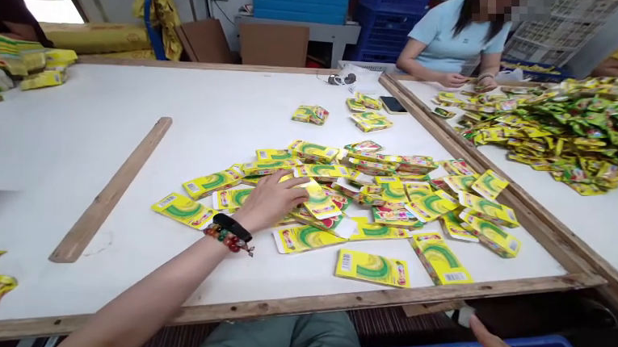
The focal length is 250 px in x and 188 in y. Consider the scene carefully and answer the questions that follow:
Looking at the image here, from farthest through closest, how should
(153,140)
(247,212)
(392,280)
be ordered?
(153,140), (392,280), (247,212)

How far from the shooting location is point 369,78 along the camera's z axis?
111.0 cm

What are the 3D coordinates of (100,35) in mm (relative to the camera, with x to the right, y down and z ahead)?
(-1343, -1173, 1595)

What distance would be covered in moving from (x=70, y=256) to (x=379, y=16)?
274.1 cm

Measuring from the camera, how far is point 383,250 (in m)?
0.438

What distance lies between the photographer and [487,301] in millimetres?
972

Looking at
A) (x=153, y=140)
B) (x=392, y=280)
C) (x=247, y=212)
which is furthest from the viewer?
(x=153, y=140)

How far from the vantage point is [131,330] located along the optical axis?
243 millimetres

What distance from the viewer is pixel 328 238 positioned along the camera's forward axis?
1.441 ft

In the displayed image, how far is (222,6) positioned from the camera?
93.54 inches

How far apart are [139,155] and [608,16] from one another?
4094 millimetres

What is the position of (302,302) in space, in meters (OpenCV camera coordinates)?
(-0.009, 0.233, 0.338)

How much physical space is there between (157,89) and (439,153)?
95.4 centimetres

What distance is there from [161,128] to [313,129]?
417 mm

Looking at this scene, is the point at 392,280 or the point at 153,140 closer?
the point at 392,280

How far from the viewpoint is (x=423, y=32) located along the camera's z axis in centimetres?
112.4

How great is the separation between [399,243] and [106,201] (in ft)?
1.798

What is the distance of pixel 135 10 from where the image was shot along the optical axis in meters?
1.473

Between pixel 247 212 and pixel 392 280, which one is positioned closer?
pixel 247 212

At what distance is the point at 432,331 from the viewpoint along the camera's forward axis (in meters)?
0.896

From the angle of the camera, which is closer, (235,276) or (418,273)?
(235,276)

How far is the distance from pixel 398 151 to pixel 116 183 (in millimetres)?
681

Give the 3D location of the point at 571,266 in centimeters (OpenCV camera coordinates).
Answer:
(47.3, 22.2, 46.6)
